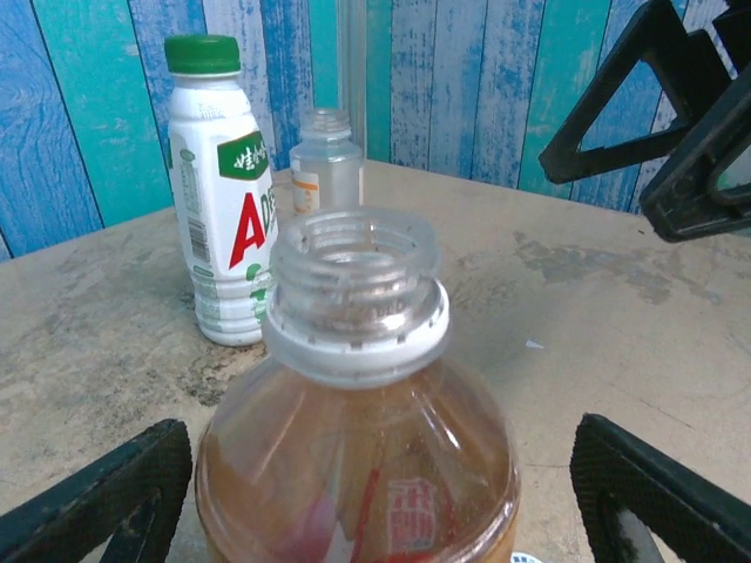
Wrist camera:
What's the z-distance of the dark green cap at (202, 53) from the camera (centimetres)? 24.7cm
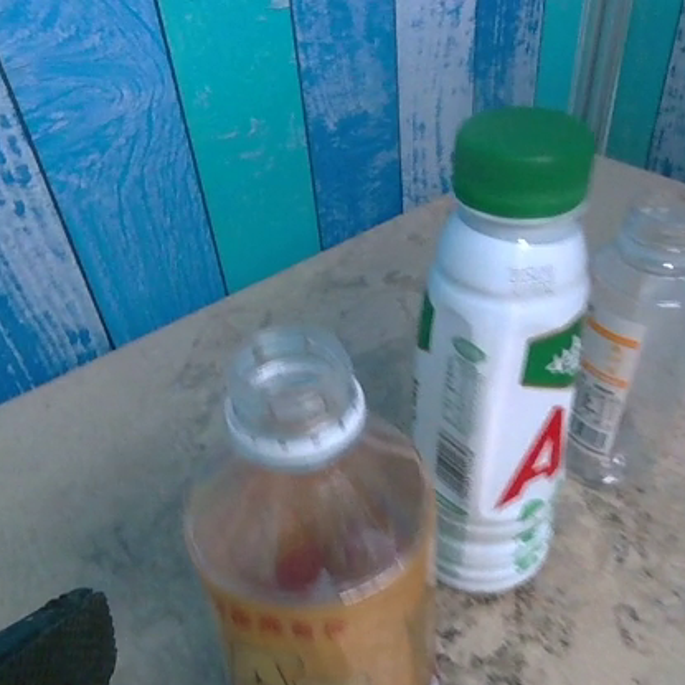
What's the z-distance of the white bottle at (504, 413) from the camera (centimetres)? 21.7cm
